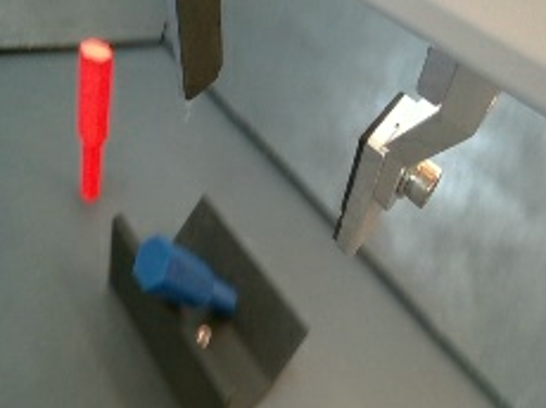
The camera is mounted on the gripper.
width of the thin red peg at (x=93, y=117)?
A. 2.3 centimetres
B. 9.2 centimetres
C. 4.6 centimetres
A. 2.3 centimetres
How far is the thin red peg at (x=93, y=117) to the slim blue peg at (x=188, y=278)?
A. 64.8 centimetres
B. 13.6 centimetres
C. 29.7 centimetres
B. 13.6 centimetres
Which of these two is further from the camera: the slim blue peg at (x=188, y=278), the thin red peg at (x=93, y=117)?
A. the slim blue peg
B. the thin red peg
B. the thin red peg
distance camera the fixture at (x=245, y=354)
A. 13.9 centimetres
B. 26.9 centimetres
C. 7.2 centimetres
B. 26.9 centimetres
